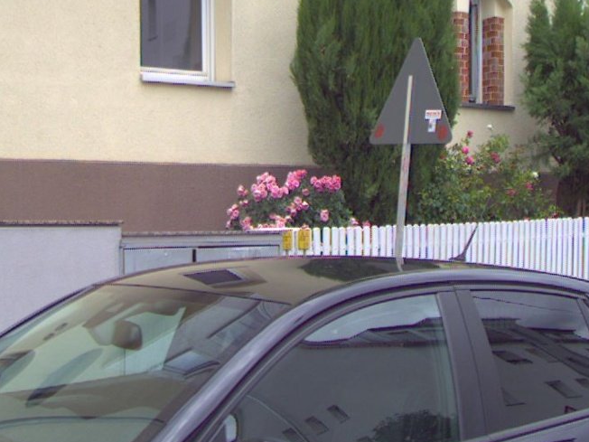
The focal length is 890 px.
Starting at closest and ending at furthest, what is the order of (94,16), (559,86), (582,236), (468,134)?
(94,16), (582,236), (559,86), (468,134)

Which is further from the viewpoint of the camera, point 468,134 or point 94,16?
point 468,134

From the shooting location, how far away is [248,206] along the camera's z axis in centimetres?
765

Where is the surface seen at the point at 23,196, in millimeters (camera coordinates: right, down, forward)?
(-2235, -191, 7127)

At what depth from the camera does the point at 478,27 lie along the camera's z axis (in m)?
11.0

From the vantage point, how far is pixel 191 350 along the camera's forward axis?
3431 mm

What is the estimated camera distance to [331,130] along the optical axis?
26.2 ft

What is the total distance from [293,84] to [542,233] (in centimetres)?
260

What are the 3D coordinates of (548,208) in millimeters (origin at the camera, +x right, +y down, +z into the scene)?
(2794, -127, 10305)

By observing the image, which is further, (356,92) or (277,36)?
(277,36)

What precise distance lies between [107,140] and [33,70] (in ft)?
2.88

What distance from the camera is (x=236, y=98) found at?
28.0 feet

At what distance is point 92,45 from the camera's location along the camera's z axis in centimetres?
756

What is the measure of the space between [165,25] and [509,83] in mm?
4110

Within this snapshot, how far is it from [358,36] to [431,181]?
1433 millimetres

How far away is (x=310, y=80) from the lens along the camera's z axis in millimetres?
8066

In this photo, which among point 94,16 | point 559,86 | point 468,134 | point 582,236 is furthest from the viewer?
point 468,134

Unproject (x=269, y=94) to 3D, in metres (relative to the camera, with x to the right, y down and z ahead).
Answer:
(-0.26, -1.19, 8.79)

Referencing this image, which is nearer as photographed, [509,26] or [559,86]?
[559,86]

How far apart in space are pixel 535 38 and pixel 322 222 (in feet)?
14.5

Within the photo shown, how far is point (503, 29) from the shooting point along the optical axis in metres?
10.9

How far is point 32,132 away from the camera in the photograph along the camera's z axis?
7.24m

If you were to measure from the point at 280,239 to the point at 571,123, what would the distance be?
4548 mm
